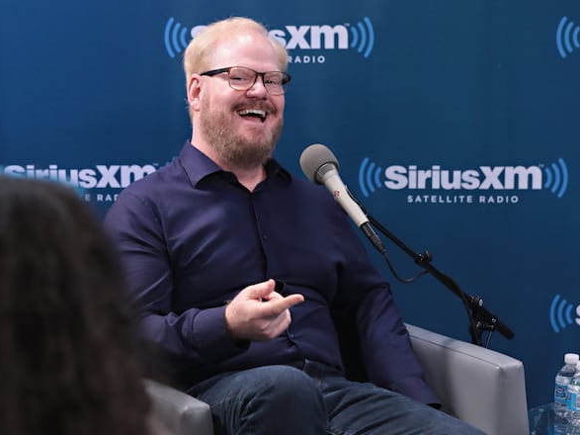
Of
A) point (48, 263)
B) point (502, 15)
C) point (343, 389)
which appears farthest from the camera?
point (502, 15)

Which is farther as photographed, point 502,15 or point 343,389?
point 502,15

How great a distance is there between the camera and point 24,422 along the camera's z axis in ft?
4.10

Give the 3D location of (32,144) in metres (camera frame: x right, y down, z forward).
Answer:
(-0.96, -0.27, 6.09)

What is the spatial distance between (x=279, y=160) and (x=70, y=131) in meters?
0.78

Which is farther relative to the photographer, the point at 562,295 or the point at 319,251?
the point at 562,295

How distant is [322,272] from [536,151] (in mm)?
1529

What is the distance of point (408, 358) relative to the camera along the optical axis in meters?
4.70

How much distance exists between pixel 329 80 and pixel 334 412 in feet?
6.67

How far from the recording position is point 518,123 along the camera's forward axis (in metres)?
6.06

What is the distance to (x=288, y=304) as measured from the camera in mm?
3695

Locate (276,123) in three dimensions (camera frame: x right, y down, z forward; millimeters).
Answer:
(-43, -290, 5027)

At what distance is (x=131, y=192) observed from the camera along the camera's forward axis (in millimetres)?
4586

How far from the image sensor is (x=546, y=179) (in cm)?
608

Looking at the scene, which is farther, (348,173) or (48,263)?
(348,173)

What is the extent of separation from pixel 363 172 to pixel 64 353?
15.9 feet

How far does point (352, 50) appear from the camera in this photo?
603cm

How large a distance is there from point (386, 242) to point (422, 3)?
0.90 metres

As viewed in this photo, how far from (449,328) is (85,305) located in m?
4.98

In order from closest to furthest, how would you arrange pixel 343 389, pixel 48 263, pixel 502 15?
pixel 48 263, pixel 343 389, pixel 502 15

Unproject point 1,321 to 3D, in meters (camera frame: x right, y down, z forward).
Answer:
(-0.22, 0.08, 1.25)

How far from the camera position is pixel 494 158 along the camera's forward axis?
19.9ft

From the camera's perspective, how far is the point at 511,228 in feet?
20.1
